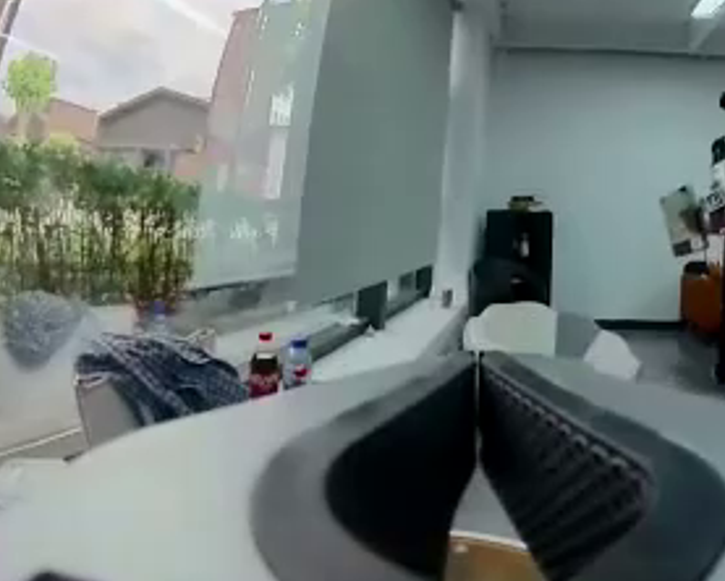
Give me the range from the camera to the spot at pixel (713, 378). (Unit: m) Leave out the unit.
2.01

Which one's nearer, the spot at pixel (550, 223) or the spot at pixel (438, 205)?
spot at pixel (438, 205)

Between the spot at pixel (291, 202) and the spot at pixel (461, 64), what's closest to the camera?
spot at pixel (291, 202)

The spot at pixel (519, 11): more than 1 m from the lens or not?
yep

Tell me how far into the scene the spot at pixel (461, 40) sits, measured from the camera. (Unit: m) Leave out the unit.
2.49

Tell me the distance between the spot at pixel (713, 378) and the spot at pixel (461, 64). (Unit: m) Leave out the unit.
2.85

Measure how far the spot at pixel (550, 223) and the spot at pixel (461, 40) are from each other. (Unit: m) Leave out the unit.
1.68

